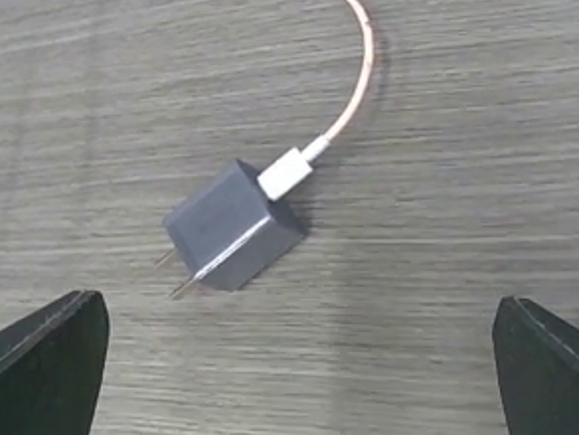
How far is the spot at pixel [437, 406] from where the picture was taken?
23.4 cm
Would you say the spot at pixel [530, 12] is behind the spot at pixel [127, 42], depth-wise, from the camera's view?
nope
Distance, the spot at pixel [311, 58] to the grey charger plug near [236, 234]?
7.6 cm
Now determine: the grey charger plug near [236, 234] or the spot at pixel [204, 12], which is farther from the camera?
the spot at pixel [204, 12]
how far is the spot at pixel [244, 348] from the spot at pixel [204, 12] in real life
13.1 cm
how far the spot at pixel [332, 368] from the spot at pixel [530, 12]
13.2 cm
